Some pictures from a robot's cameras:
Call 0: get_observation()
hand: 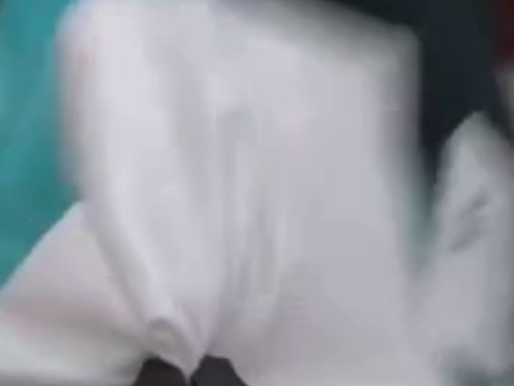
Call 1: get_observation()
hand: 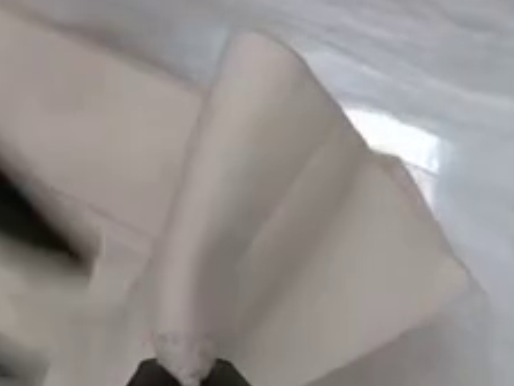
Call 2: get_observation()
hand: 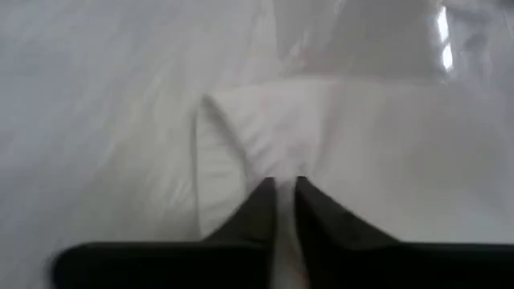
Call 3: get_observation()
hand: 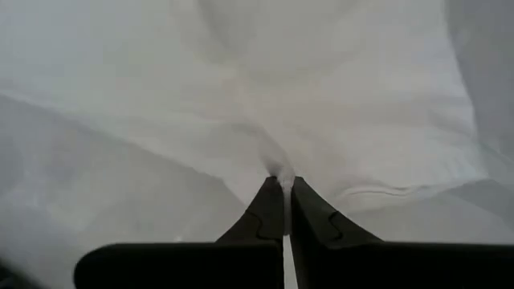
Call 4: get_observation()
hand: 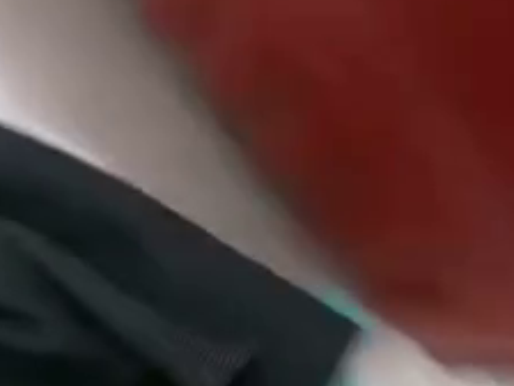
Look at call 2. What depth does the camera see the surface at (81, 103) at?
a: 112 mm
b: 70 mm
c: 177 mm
a
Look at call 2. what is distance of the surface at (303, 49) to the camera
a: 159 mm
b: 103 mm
a
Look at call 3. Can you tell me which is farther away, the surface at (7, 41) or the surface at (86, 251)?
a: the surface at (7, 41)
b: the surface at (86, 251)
b
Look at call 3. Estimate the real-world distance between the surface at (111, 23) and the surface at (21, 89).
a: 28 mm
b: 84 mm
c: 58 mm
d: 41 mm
b
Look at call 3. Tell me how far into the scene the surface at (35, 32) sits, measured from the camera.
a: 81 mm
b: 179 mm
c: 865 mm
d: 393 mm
b
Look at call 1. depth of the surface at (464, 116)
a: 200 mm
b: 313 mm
a
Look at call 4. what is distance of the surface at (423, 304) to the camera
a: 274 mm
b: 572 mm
a
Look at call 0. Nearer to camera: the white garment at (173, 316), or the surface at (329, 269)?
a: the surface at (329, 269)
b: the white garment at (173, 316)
b
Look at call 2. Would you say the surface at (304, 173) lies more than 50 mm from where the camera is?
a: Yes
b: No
a
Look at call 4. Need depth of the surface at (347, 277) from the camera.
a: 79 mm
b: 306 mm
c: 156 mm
b
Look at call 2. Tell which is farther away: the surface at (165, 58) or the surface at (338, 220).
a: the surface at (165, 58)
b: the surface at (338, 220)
a
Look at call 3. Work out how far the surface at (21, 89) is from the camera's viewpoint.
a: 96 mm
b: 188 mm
b
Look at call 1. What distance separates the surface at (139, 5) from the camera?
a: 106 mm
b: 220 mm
b
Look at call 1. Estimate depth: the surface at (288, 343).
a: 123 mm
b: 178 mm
b
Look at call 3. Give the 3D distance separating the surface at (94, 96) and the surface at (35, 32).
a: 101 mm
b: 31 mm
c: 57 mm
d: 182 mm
c
